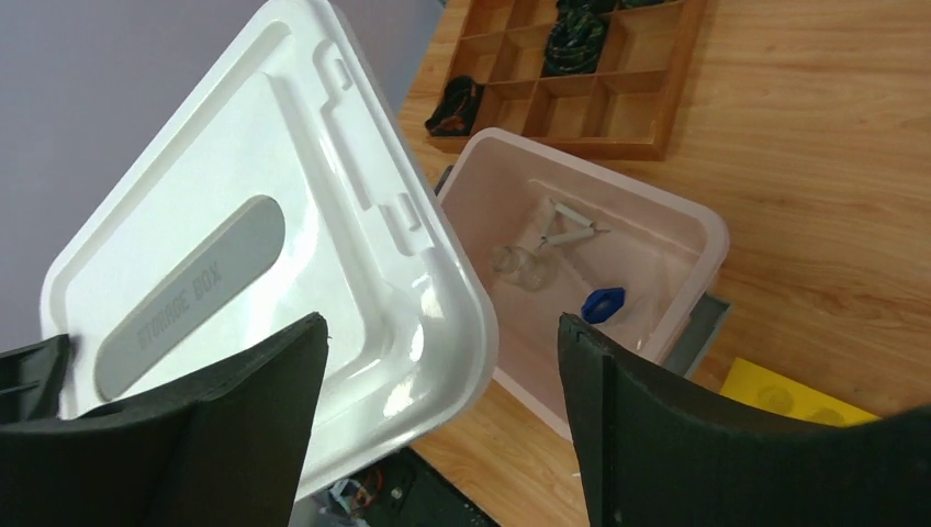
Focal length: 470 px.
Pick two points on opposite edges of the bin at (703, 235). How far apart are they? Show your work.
Actual size ≈ 21.2 cm
Opposite edges: (495, 378), (613, 172)
Size in the image = √((613 − 495)² + (378 − 172)²) = 237 px
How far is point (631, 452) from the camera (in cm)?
8.4
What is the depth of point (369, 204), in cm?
17.9
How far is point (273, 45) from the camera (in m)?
0.22
